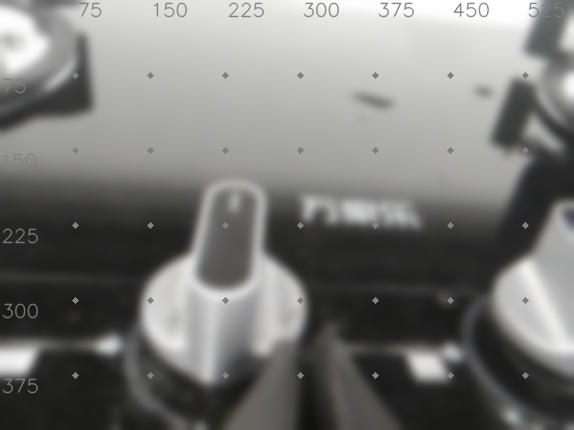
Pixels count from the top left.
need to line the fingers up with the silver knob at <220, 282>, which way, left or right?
left
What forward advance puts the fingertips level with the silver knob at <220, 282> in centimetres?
1.5cm
